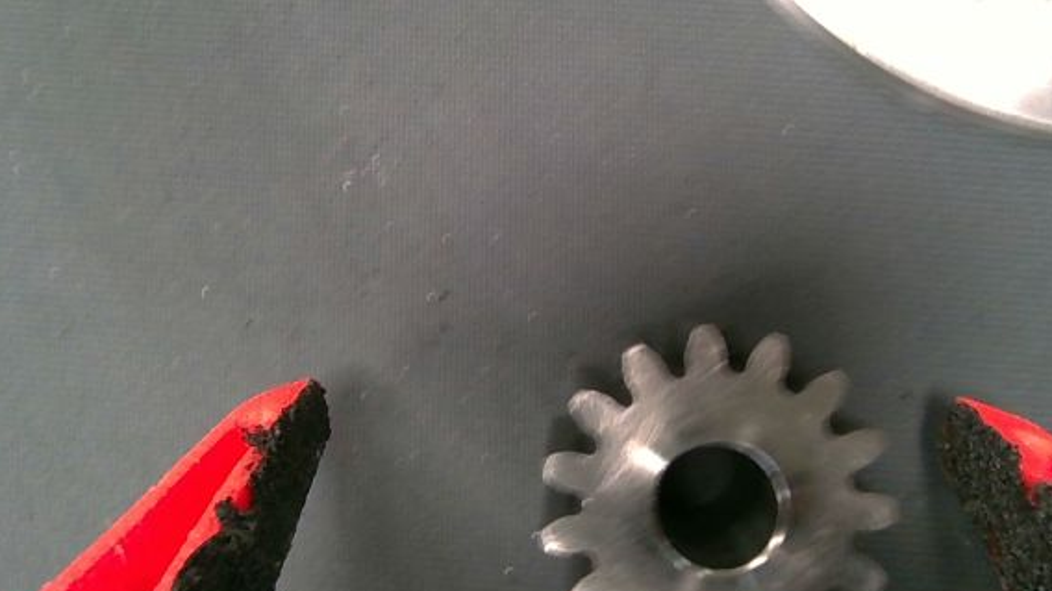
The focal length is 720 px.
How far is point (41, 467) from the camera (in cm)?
10.9
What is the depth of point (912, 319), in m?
0.108
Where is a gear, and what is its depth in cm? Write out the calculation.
Position in the image: (773, 519)
Edge pixels: (578, 498), (894, 508)
Size in pixels = √((894 − 578)² + (508 − 498)²) = 316 px
Real size ≈ 3.6 cm
Depth = focal length × real size / size in pixels = 720 × 3.6 / 316 = 8.2 cm
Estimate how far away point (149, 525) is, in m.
0.068
